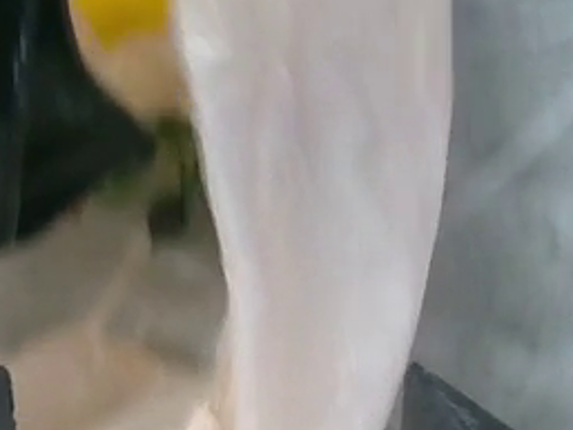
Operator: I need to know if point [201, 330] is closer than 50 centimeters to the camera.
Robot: yep
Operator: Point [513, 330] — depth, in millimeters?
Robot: approx. 348 millimeters
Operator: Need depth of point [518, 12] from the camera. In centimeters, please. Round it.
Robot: approx. 39 centimeters
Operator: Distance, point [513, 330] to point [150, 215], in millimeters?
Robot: approx. 161 millimeters
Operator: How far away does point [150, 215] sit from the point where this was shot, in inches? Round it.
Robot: approx. 15 inches
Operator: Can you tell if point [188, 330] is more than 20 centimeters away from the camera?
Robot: yep
